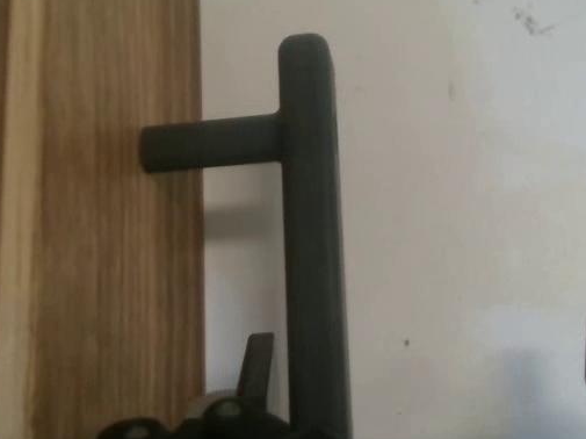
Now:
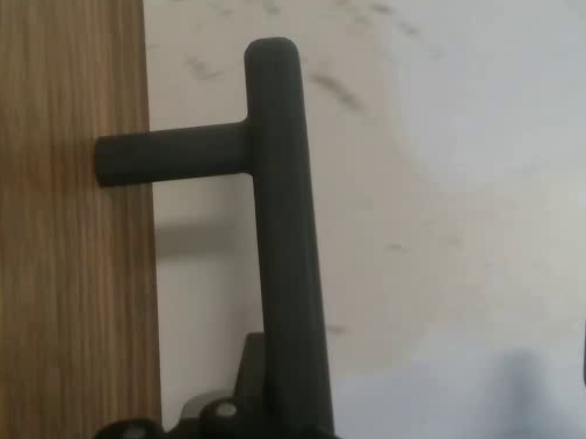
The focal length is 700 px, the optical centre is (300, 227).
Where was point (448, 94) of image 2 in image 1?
out of view
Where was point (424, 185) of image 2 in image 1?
out of view
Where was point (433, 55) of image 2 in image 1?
out of view
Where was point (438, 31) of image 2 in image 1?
out of view
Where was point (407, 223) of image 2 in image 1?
out of view
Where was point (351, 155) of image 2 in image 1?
out of view
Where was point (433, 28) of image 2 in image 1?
out of view
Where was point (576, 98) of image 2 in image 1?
out of view
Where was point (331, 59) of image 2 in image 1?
out of view
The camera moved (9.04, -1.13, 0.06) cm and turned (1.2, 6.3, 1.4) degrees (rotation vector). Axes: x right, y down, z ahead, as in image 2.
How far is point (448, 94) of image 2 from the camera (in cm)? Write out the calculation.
Same point in image 1: out of view, so can't triangulate
Estimated depth ≈ 24.9 cm
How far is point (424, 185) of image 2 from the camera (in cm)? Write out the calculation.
Same point in image 1: out of view, so can't triangulate
Estimated depth ≈ 24.3 cm
